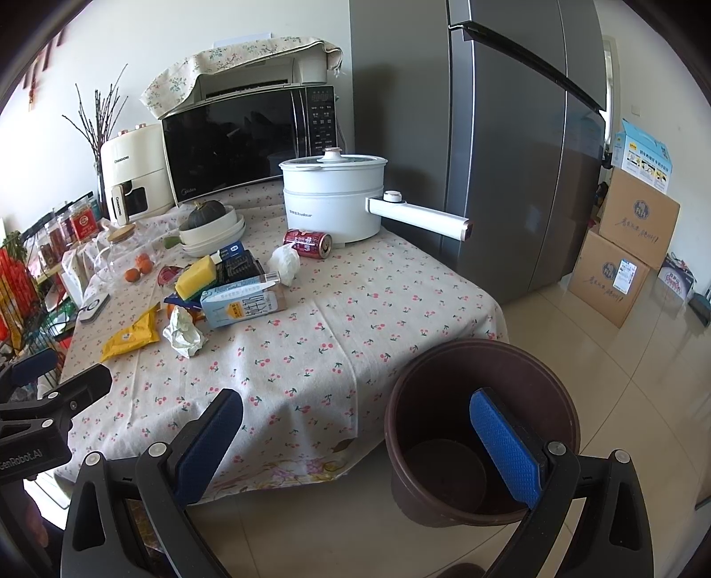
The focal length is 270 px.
1. Which is farther from the spot the photo was taken from, point <566, 184> or the dark brown bin seen at <444, 404>?
Point <566, 184>
2. i need the depth for point <368, 441>
Measure in m.
0.386 m
3. distance camera point <333, 450>
Measure in m.
0.355 m
4. Is point <297, 494> less than 0.19 m from the camera? (yes/no)
No
5. Give me the range from the camera to point <361, 95>. Measure in m.
0.731 m
6. Which has the larger distance to the camera, point <358, 251> or point <546, 467>?
Point <358, 251>
